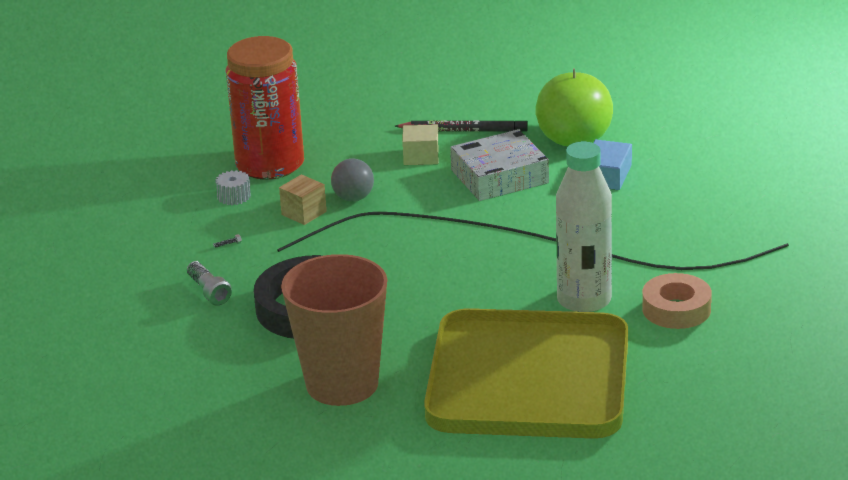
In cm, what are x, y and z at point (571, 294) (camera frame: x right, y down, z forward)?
(13.4, 4.9, 195.0)

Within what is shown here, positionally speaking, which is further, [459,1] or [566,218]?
[459,1]

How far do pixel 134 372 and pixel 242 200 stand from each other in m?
0.297

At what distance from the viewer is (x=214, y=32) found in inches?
97.33

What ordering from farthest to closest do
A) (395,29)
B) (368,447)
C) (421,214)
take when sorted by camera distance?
1. (395,29)
2. (421,214)
3. (368,447)

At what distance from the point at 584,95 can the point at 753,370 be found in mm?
415

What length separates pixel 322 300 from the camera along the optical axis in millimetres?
1871

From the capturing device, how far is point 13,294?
2022mm

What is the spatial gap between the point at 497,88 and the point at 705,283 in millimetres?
461

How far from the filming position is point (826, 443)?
177.7cm

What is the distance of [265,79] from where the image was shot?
2119 mm

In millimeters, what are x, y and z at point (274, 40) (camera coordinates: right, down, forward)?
(-150, -200, 2154)

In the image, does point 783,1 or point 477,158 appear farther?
point 783,1

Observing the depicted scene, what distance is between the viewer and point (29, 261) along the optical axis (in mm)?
2070

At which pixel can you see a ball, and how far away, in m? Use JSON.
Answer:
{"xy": [352, 180], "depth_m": 2.111}

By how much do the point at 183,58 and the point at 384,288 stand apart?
27.51 inches

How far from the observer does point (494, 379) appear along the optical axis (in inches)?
73.56

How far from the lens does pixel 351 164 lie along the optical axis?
211.7 cm
